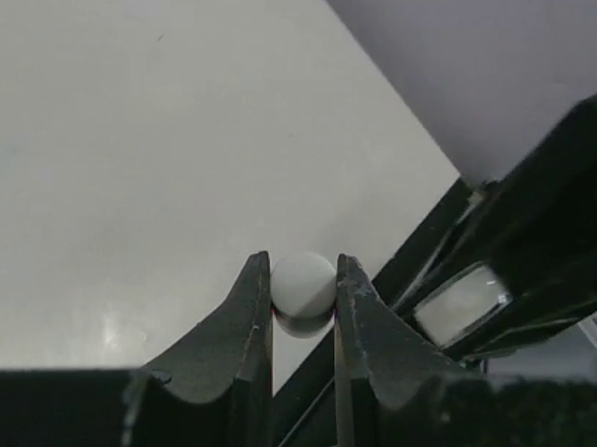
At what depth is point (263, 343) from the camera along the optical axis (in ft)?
0.309

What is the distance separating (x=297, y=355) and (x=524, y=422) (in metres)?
0.534

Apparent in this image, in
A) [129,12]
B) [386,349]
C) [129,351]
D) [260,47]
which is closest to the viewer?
[386,349]

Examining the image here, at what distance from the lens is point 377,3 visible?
0.796 m

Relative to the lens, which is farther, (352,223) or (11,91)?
(352,223)

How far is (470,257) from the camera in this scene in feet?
0.795

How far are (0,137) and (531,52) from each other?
61.2 centimetres

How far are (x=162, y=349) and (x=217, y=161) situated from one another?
0.199 meters

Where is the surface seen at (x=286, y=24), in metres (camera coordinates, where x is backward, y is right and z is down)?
(-0.735, -0.015, -0.258)

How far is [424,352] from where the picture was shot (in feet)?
0.283

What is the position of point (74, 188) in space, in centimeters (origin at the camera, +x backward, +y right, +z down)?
(-49.4, -19.1, -3.0)

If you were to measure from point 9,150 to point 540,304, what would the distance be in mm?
427

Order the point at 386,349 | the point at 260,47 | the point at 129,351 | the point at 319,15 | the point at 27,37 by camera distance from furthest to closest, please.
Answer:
1. the point at 319,15
2. the point at 260,47
3. the point at 27,37
4. the point at 129,351
5. the point at 386,349

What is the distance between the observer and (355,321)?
99 mm

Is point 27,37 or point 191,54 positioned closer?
point 27,37

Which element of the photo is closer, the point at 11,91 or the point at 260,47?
the point at 11,91

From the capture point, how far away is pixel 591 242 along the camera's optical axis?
0.741 feet

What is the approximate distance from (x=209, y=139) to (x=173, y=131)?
0.123 ft

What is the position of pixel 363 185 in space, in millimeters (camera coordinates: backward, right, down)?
(-690, 78, -46)

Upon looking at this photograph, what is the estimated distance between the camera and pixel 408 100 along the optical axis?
0.846 metres

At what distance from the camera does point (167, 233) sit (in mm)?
525

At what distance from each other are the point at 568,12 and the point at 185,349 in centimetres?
72.6

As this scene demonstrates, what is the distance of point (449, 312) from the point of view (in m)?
0.229
